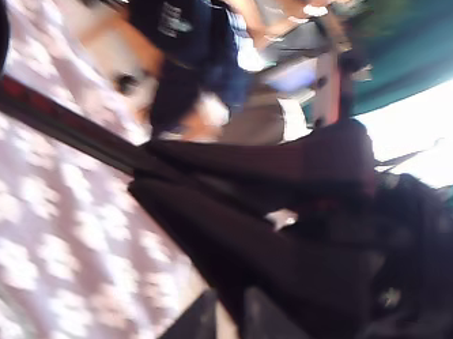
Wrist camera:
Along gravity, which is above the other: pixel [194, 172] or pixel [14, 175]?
pixel [194, 172]

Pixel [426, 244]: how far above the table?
around 23.6 centimeters

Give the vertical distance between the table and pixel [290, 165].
around 21.2 centimeters

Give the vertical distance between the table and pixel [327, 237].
around 21.1 centimeters

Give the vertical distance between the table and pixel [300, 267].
around 20.4 centimeters

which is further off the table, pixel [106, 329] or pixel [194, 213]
pixel [194, 213]

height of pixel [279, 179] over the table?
around 20.8 centimeters

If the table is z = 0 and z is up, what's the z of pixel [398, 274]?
around 22.5 centimeters

